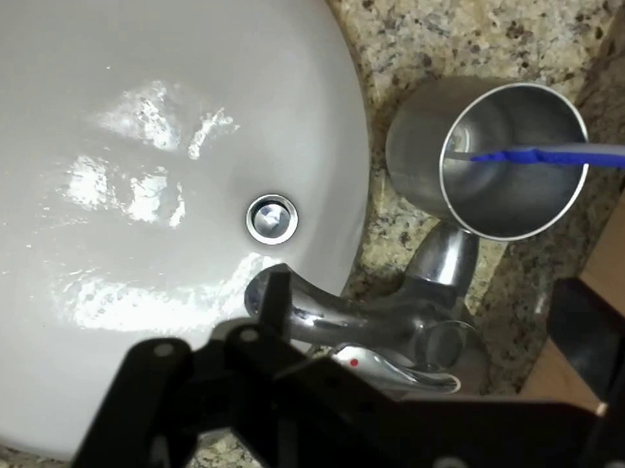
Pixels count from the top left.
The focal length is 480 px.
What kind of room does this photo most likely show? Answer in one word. Bathroom
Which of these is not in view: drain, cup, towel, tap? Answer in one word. Towel
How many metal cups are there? There is one metal cup.
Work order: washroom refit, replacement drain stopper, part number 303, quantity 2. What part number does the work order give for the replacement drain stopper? The part number for the drain stopper is 303.
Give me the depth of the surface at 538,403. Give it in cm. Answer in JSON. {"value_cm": 9.3}
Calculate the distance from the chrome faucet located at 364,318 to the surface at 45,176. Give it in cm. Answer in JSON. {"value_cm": 23.8}
